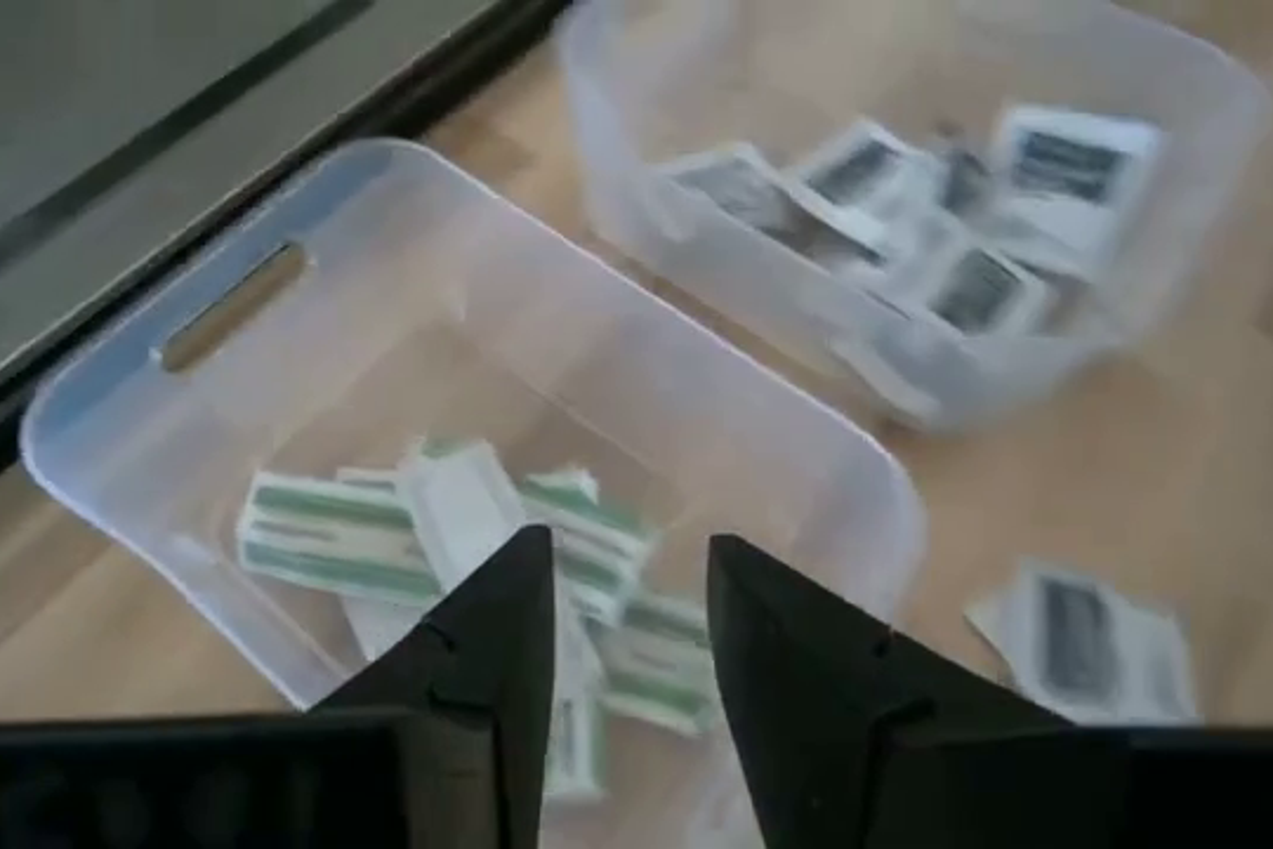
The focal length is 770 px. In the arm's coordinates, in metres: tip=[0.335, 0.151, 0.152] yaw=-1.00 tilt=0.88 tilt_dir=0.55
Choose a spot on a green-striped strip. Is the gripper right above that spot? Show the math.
Green-striped strip: pixel (340, 569)
Where the gripper would land: (597, 723)
Gap right in the picture ≈ -0.082 m
Gap up in the picture ≈ 0.047 m
Picture right, in the arm's axes = (cos(yaw), sin(yaw)) = (cos(-1.00), sin(-1.00)) = (0.540, -0.841)
Picture up, in the arm's axes = (-sin(yaw), cos(yaw)) = (0.841, 0.540)
Move = gap right × picture right + gap up × picture up = -0.082 × (0.540, -0.841) + 0.047 × (0.841, 0.540) = (-0.005, 0.094) m
New position = tip + move = (0.335, 0.151) + (-0.005, 0.094) = (0.330, 0.245) m
Distance to move = √((-0.005)² + 0.094²) = 0.094 m
Lined up (within 0.02 m)? 0.094 ≥ 0.02, so no
